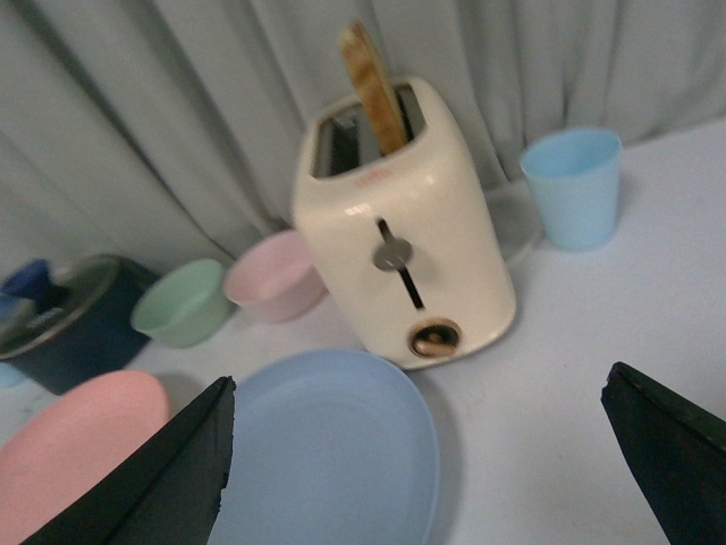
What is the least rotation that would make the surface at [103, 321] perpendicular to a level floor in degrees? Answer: 0
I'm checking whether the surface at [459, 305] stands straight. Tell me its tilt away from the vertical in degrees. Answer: 4
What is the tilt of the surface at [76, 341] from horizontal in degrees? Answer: 87
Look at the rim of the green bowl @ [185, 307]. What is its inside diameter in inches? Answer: 4.3
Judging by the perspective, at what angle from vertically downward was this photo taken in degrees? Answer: 54
